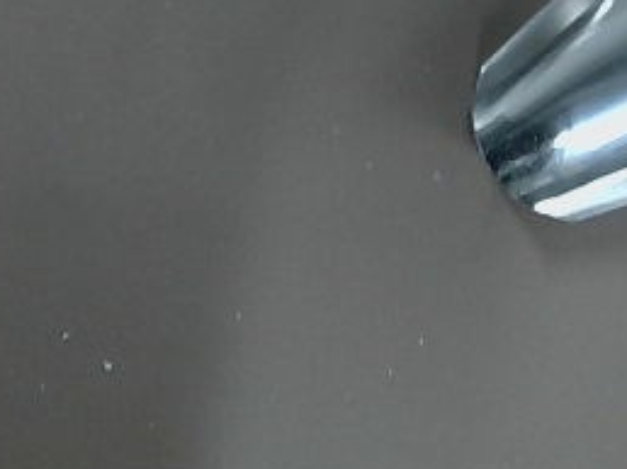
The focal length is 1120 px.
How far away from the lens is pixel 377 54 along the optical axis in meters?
0.44

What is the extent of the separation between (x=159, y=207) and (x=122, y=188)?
1.6cm

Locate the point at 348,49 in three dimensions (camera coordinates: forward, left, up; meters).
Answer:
(0.439, -0.014, 0.073)

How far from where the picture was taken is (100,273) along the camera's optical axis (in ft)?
1.43

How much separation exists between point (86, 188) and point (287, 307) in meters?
0.09

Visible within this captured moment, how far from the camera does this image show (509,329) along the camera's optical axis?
433mm

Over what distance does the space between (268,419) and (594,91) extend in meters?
0.17

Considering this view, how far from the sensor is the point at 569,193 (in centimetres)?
42.1

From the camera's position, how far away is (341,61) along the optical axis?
438 millimetres

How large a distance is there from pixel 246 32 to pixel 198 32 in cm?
1.9

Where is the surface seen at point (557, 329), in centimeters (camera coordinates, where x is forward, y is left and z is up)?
(43.3, -9.4, -3.6)

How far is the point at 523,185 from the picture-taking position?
42.6cm

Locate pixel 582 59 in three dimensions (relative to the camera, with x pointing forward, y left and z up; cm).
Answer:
(41.5, -10.1, 6.6)

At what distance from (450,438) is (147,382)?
4.56 inches

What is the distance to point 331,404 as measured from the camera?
433 millimetres

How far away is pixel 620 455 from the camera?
431 mm

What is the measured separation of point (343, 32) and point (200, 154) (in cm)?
7.3

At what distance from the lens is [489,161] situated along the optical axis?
0.43m
